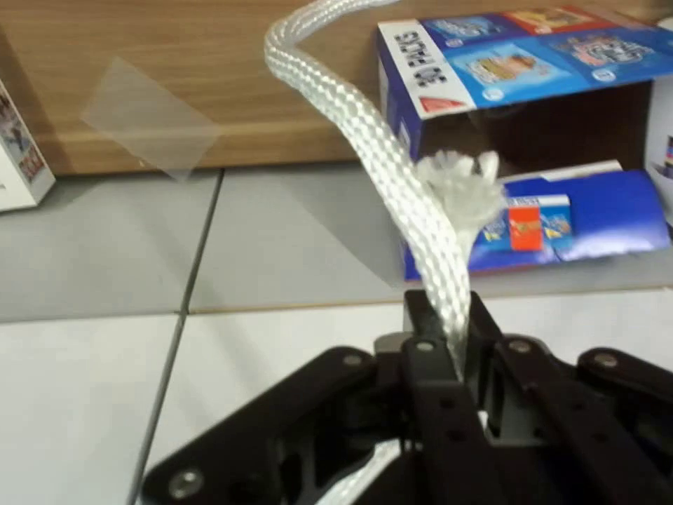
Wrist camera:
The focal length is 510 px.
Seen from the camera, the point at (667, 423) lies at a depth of 10.4 centimetres.
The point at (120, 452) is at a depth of 36.5 centimetres.
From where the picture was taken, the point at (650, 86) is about 42.6 centimetres away.
